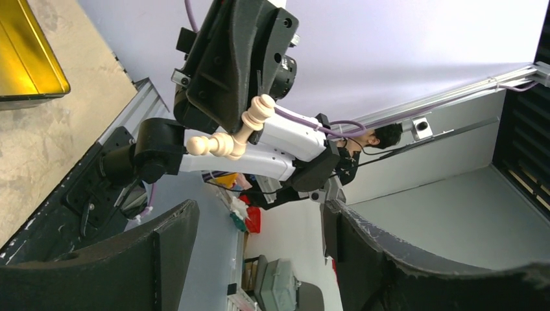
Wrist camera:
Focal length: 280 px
Question: Who's farther from the camera here, the spot at x=385, y=102 or the spot at x=515, y=208? Answer in a sentence.
Answer: The spot at x=515, y=208 is farther.

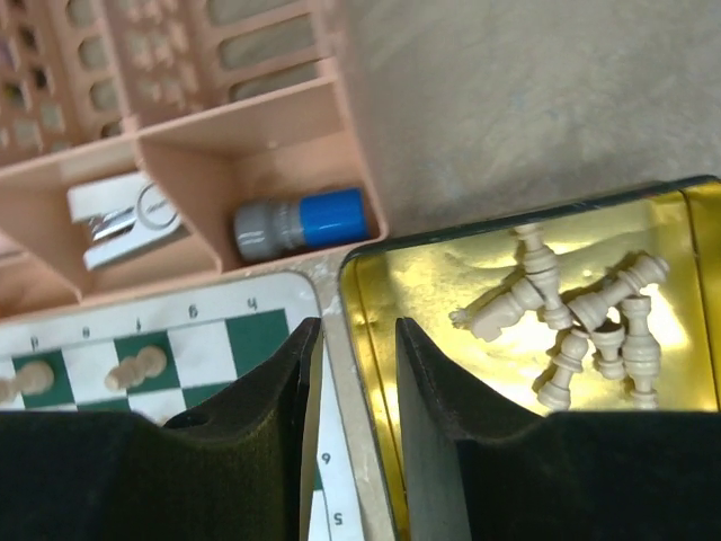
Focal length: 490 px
Question: Who's farther from the camera here, the spot at x=602, y=219 or the spot at x=230, y=315? Answer in a sentence.
Answer: The spot at x=230, y=315 is farther.

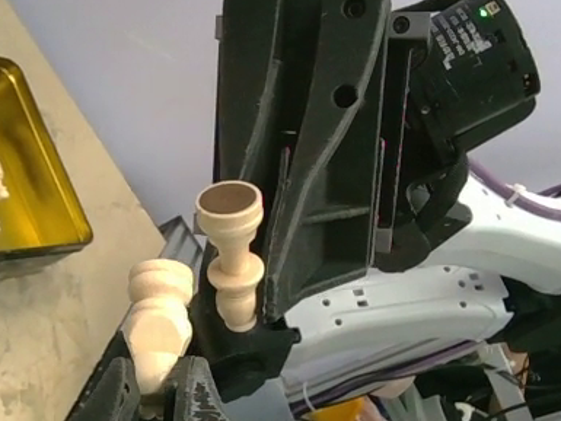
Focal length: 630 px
Question: Who's farther from the camera here, the spot at x=459, y=123 or the spot at x=277, y=417? Answer in a sentence.
Answer: The spot at x=277, y=417 is farther.

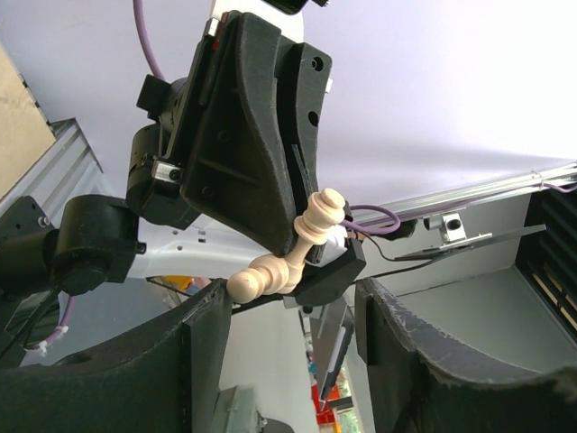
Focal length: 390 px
Question: Who's farther from the camera here, the spot at x=432, y=22 or the spot at x=293, y=88? Answer in a sentence.
Answer: The spot at x=432, y=22 is farther.

